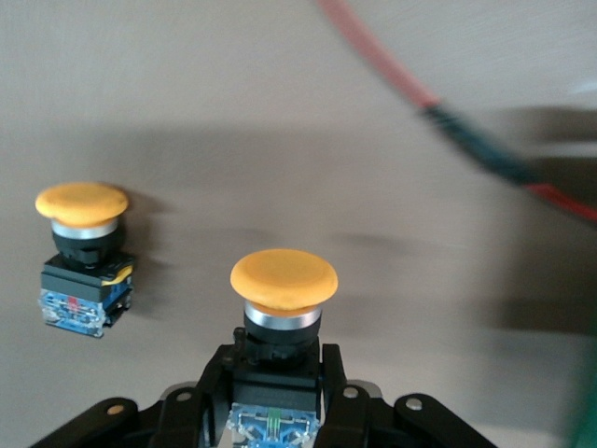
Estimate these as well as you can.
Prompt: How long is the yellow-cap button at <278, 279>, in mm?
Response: Roughly 38 mm at its longest.

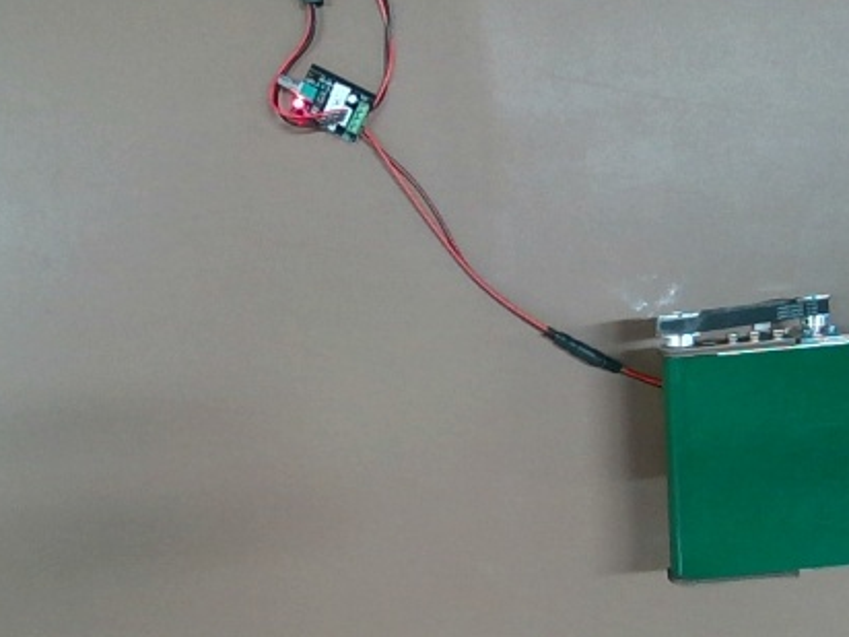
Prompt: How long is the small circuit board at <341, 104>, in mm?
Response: Roughly 51 mm at its longest.

